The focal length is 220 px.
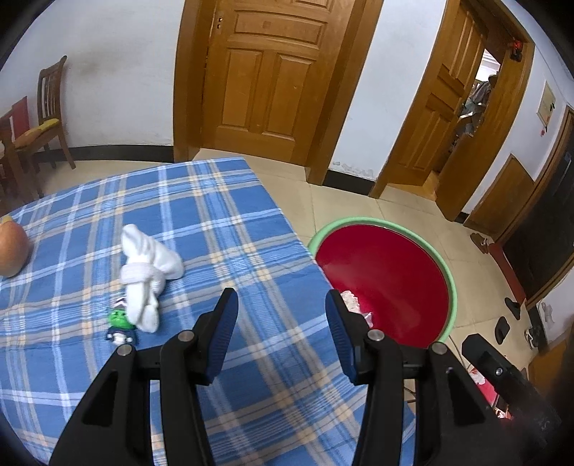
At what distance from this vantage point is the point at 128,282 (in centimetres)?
14.2

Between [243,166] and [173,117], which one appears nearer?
[243,166]

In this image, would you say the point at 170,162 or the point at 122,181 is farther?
the point at 170,162

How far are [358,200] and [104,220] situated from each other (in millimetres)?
1397

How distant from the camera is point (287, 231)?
0.27 m

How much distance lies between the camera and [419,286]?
33.7cm

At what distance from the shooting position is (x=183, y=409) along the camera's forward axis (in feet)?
0.14

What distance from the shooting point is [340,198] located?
136.2cm

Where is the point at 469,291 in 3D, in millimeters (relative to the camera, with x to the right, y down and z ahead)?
(1232, 361, 1046)

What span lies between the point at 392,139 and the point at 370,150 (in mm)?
165

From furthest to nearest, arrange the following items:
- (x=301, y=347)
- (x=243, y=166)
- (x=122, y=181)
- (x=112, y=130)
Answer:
1. (x=112, y=130)
2. (x=243, y=166)
3. (x=122, y=181)
4. (x=301, y=347)

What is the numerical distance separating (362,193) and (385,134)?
0.45m

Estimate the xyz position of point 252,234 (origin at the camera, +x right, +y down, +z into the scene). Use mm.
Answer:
(-37, -4, 255)

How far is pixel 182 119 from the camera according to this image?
3.481ft

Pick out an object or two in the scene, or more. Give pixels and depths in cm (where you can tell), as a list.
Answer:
- knotted white sock [145, 272]: 14.6 cm
- blue plaid tablecloth [201, 222]: 24.9 cm
- onion [13, 251]

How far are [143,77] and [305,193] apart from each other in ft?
4.08

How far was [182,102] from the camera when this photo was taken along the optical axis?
0.98 meters

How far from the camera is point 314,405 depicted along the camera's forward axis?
0.14 meters
